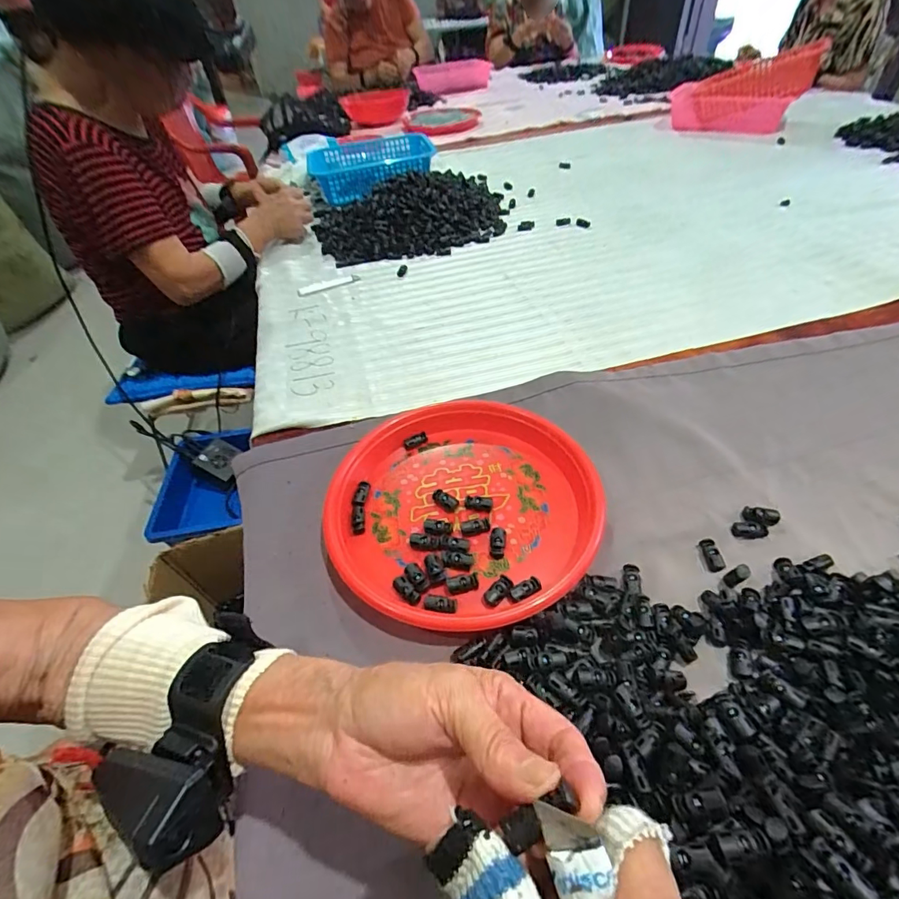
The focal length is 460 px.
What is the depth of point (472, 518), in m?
0.426
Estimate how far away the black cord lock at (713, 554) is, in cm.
39.5
